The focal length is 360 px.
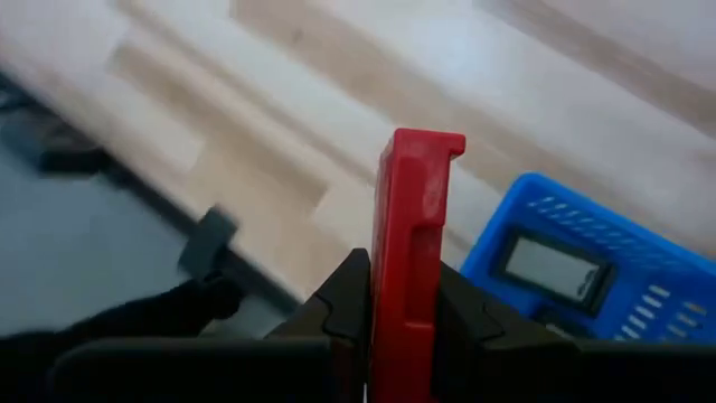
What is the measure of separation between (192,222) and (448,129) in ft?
0.674

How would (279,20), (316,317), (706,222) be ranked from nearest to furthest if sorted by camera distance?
(316,317), (706,222), (279,20)

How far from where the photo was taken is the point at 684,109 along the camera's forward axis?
20.9 cm

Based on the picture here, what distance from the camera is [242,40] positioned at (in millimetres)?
269

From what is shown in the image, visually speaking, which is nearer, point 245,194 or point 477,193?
point 477,193

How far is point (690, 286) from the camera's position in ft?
0.590

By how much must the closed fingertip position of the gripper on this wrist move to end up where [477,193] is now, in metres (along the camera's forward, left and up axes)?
(0.128, -0.067, 0.025)

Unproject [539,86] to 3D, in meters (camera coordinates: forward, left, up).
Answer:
(0.226, -0.114, 0.073)

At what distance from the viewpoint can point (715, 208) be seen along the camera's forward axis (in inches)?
8.19

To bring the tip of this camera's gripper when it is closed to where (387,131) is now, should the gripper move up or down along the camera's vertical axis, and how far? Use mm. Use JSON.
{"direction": "up", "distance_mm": 68}

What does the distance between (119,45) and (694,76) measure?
0.404 m

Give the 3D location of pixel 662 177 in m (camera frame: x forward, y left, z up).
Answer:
(0.213, -0.181, 0.015)

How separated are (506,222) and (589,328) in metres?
0.081

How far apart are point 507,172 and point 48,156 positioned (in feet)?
1.031

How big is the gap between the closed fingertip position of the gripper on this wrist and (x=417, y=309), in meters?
0.034

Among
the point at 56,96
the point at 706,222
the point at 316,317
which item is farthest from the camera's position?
the point at 56,96

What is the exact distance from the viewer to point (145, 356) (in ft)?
0.114

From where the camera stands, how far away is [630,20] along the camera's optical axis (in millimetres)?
213

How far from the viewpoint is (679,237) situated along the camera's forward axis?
8.36 inches

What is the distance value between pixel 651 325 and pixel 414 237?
0.198 metres

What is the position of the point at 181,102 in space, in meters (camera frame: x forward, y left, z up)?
(0.282, 0.139, 0.079)

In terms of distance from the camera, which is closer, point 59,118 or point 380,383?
point 380,383

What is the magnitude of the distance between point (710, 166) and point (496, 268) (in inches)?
5.31

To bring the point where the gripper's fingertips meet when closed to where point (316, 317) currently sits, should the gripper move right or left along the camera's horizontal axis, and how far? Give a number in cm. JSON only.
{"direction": "left", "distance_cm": 1.8}

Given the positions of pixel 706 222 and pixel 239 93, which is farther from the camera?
pixel 239 93

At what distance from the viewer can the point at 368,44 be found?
248mm

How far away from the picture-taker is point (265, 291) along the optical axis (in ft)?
0.896
